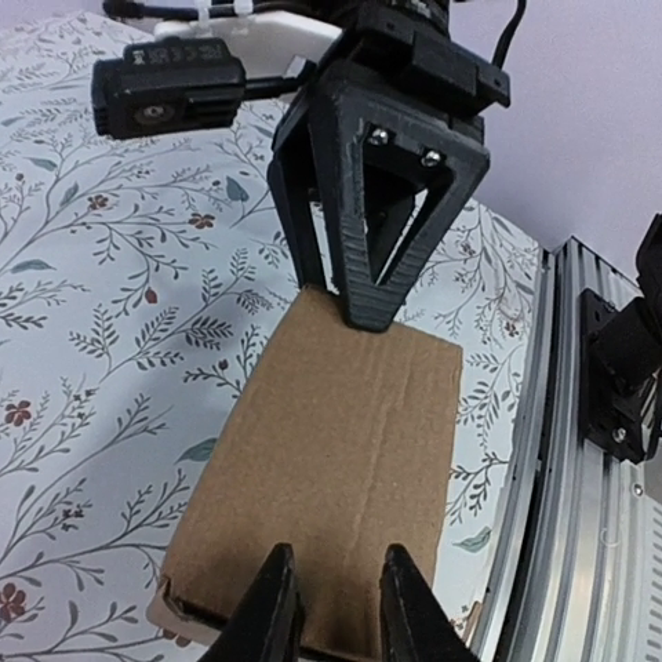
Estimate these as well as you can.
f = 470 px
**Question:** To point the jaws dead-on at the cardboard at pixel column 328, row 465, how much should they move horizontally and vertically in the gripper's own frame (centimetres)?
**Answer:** left by 0.3 and up by 0.4

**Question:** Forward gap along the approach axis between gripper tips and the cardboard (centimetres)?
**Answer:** 3.0

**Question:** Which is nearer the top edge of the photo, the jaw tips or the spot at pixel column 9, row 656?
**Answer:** the jaw tips

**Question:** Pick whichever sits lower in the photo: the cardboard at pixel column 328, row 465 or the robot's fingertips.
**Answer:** the robot's fingertips

